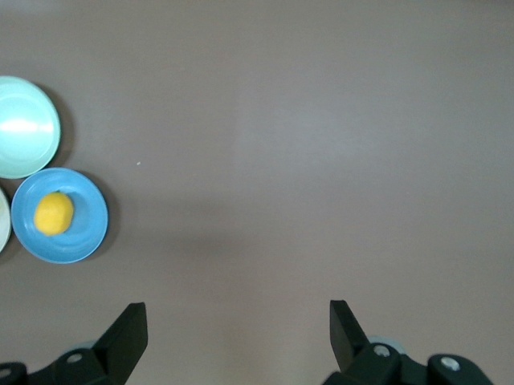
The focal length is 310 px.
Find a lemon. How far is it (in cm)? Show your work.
Position in the image: (54, 213)
Endpoints: (53, 192), (53, 235)
Apparent size = 235 − 192 = 43 px
Real size ≈ 8.6 cm
Distance = focal length × real size ÷ apparent size = 310 × 8.6 ÷ 43 = 62.0 cm
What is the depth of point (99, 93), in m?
0.629
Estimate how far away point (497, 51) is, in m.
0.605
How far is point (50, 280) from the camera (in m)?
0.675
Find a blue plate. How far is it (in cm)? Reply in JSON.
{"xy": [84, 237], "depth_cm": 65.3}
